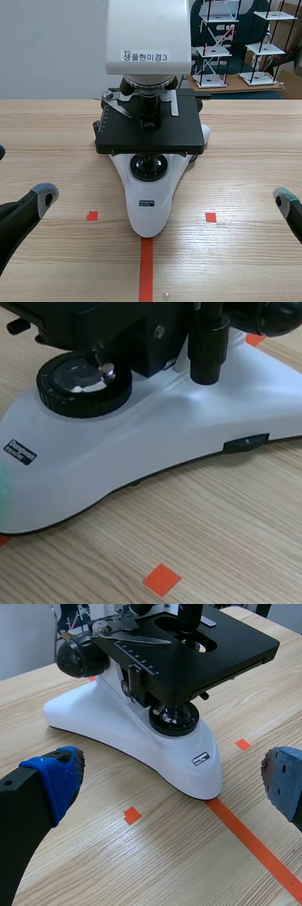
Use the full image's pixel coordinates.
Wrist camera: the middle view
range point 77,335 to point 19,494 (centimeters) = 14.5
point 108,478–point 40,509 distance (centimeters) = 5.1
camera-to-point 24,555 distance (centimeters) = 33.7
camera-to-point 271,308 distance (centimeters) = 31.9
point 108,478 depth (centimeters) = 34.2
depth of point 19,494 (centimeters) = 32.1
